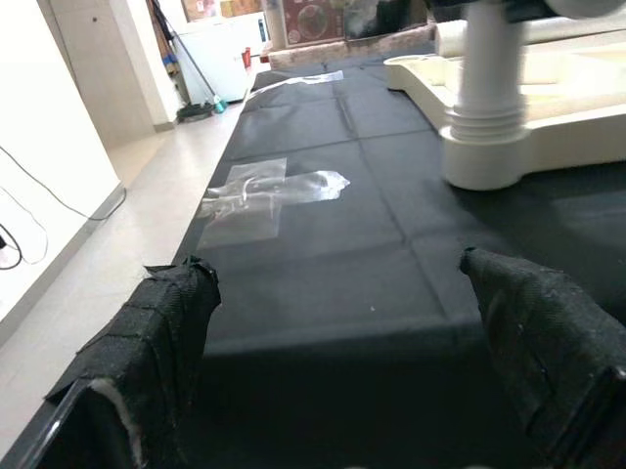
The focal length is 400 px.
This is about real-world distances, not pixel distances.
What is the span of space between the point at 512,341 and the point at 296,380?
0.140 meters

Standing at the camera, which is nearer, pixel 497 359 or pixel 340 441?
pixel 497 359

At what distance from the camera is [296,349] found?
204mm

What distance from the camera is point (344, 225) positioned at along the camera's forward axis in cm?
28.9

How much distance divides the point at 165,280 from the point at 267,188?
0.283 meters

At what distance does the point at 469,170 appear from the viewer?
293 millimetres

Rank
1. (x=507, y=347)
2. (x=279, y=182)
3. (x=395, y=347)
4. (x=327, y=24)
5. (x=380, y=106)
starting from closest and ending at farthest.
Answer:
(x=507, y=347)
(x=395, y=347)
(x=279, y=182)
(x=380, y=106)
(x=327, y=24)

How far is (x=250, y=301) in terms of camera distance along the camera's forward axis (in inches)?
9.06

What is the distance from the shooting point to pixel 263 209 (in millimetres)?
327

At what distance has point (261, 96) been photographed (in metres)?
0.699

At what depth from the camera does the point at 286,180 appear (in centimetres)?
37.2

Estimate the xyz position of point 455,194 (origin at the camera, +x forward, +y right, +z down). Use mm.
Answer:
(298, 106, -31)

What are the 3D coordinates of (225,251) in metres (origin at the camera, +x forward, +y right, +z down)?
(0.279, -0.062, 0.011)

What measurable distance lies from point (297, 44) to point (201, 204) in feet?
3.520

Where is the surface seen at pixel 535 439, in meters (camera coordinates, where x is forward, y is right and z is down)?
(0.072, 0.040, 0.037)

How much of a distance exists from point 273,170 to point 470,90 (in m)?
0.198

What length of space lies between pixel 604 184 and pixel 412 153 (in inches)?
6.27

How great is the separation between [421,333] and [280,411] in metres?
0.083

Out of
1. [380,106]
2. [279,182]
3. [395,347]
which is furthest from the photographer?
[380,106]

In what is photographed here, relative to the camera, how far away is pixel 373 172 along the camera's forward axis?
1.181 feet

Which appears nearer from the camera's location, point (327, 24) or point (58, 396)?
point (58, 396)

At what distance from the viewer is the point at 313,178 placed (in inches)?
14.49
